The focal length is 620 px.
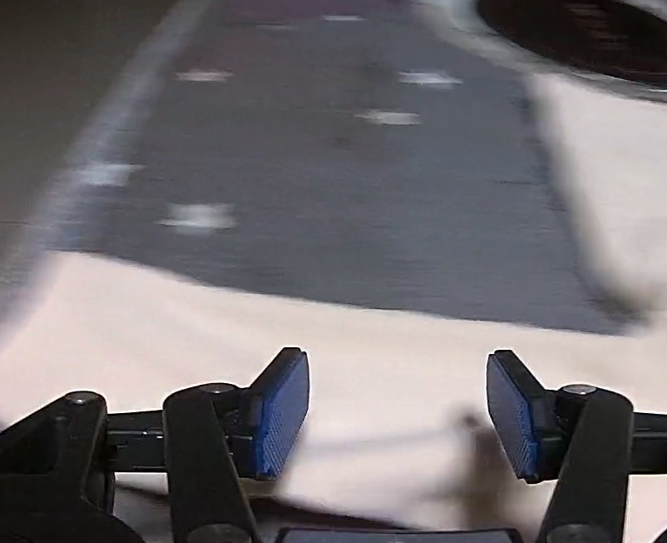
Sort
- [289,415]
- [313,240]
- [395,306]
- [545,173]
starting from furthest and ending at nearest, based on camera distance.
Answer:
[545,173]
[313,240]
[395,306]
[289,415]

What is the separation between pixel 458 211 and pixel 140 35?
6.886ft

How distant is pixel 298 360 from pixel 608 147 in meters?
0.23

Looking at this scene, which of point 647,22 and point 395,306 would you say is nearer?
point 395,306

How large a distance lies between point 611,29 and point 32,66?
198.4cm

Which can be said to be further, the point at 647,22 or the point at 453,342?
the point at 647,22

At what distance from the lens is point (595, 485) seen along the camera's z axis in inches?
2.72

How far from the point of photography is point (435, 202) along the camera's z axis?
0.902ft

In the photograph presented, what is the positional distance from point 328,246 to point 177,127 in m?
0.12

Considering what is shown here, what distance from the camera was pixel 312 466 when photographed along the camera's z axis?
16.8 cm

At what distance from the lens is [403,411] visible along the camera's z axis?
18.2 centimetres

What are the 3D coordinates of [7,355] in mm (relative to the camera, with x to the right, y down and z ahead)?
(-112, 31, 190)

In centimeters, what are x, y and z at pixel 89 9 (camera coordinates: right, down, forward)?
(-104.0, -104.8, 225.6)

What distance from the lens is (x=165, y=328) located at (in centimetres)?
20.1

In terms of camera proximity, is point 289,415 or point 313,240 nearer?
point 289,415

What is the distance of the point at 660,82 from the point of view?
395 mm

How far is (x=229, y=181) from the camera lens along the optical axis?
0.931 ft

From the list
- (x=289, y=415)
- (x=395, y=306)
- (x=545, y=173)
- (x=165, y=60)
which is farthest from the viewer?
(x=165, y=60)

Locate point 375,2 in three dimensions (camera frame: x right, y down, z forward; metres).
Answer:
(0.031, -0.218, 0.471)

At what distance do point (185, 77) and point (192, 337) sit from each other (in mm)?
223

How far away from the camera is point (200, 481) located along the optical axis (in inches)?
3.14

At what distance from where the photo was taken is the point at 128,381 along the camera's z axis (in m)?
0.19

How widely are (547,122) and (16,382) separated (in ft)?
0.93
